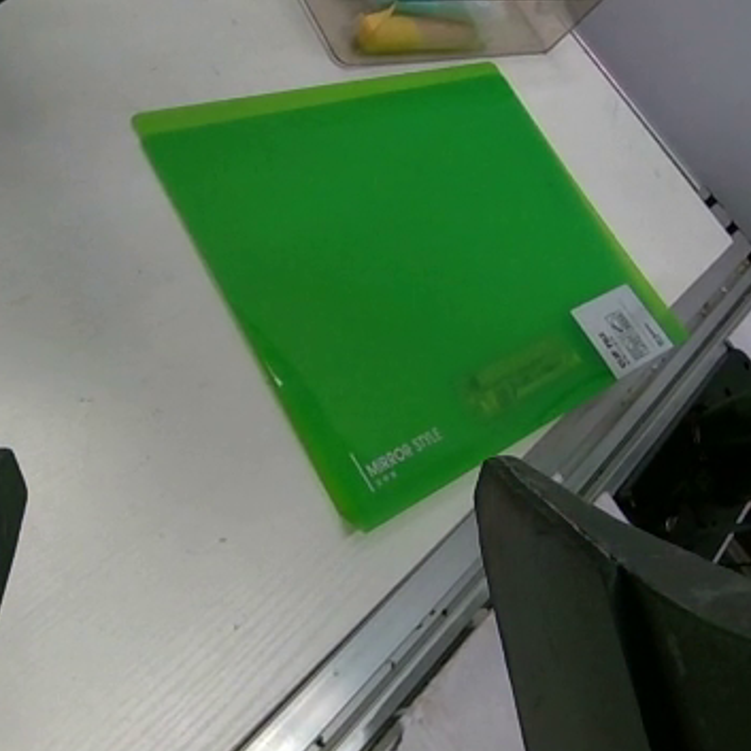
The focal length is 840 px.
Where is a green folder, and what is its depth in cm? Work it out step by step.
Position in the image: (403, 247)
Edges: (310, 89), (520, 437)
Size in the image = √((520 − 310)² + (437 − 89)²) = 406 px
Actual size ≈ 24.5 cm
Depth = focal length × actual size / size in the image = 840 × 24.5 / 406 = 50.7 cm
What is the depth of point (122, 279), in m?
0.402
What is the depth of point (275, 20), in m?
0.524
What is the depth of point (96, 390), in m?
0.374
